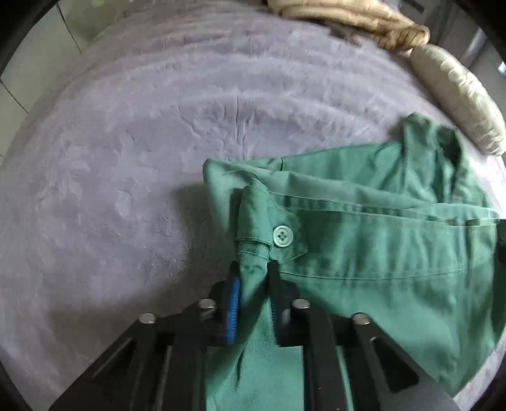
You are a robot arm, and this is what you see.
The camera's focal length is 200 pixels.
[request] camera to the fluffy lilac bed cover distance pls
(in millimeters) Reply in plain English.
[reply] The camera is 167 millimeters from the fluffy lilac bed cover.
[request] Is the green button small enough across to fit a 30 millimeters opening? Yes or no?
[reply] yes
